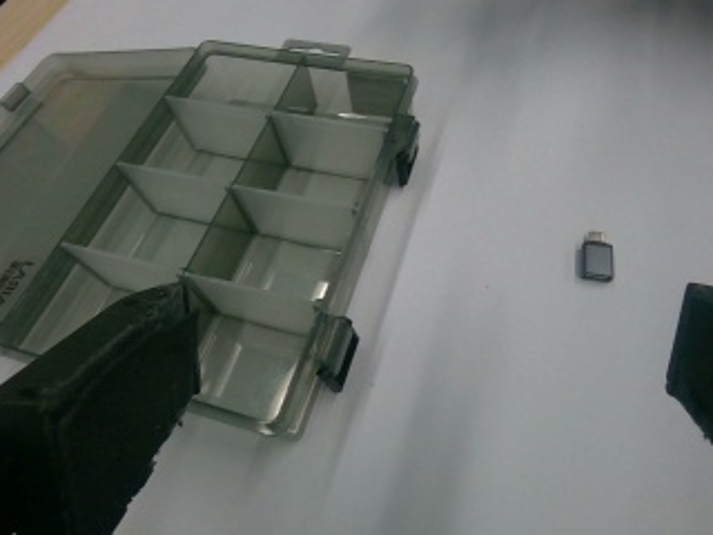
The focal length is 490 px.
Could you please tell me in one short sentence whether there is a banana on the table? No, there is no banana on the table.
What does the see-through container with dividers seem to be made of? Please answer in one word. Plastic
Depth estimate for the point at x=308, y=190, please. 277 millimetres
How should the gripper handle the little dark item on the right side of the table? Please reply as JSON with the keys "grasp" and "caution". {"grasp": "Close the jaws gently on the two sides of its dark body", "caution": "Avoid squeezing or bending the metal tip"}
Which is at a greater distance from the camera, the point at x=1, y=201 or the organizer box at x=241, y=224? the point at x=1, y=201
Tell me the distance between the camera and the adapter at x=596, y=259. 227 millimetres
